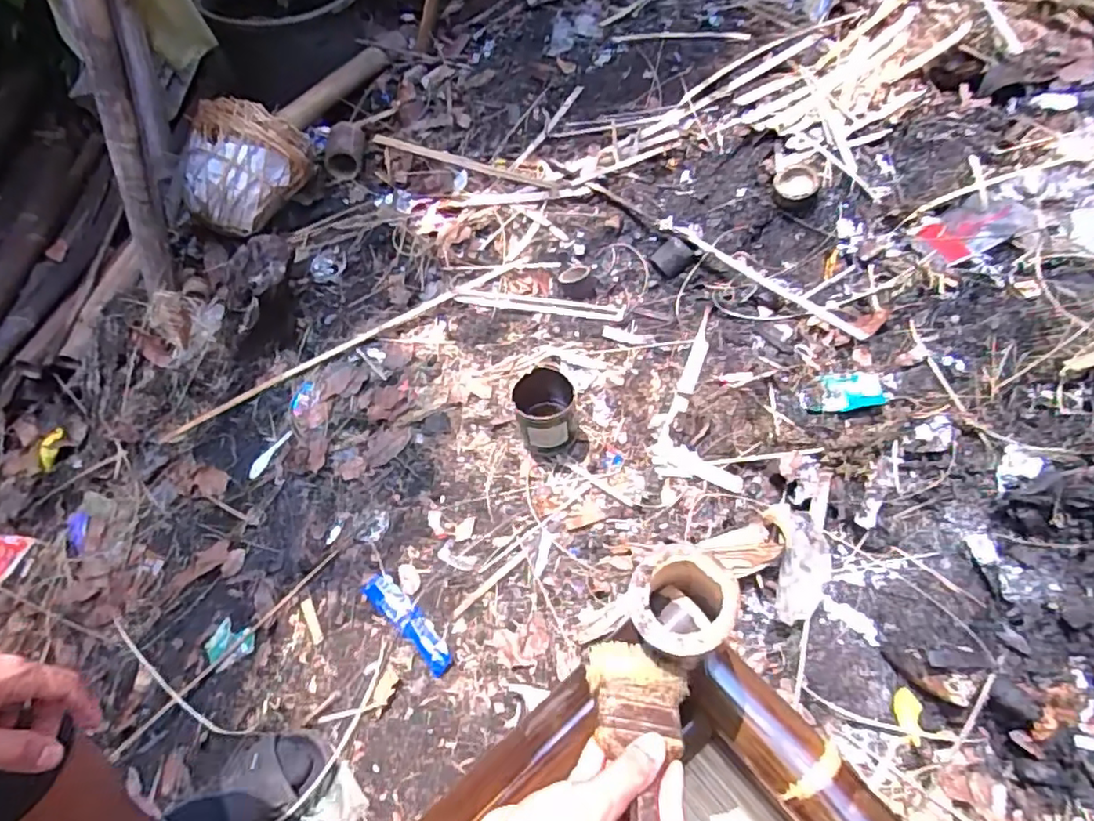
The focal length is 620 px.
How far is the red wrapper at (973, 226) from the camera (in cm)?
105.3
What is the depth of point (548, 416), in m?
0.986
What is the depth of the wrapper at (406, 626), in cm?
94.9
